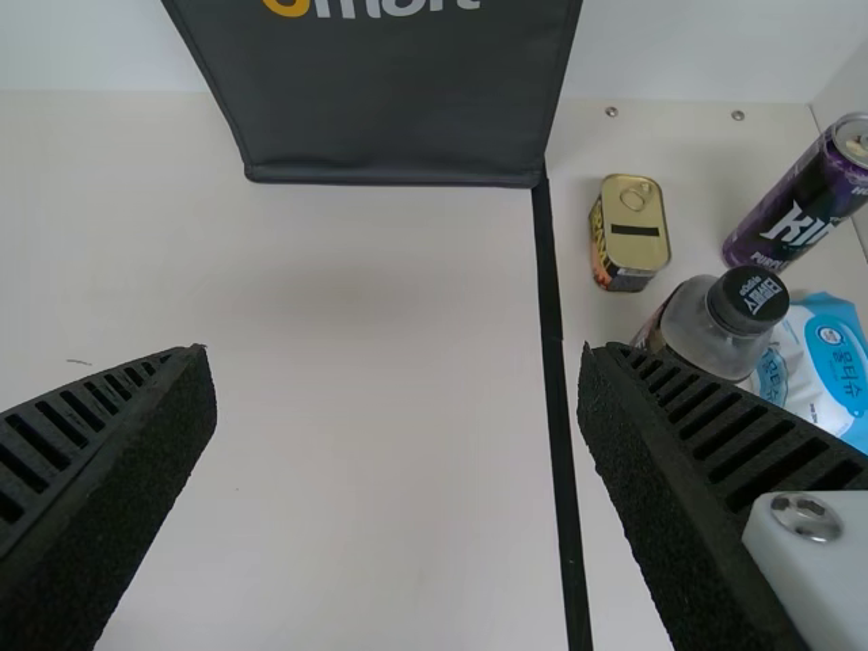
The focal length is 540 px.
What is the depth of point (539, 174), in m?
0.534
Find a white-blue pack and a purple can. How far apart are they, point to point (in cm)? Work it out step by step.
White-blue pack: pixel (811, 372), depth ≈ 41.4 cm
Purple can: pixel (823, 189), depth ≈ 39.5 cm
Difference in the image plane ≈ 13.9 cm
Depth difference = 41.4 - 39.5 = 1.9 cm
Total distance = √(difference in the image plane² + depth difference²) = √(13.9² + 1.9²) = 14.0 cm
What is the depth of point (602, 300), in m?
0.492
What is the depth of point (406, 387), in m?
0.455
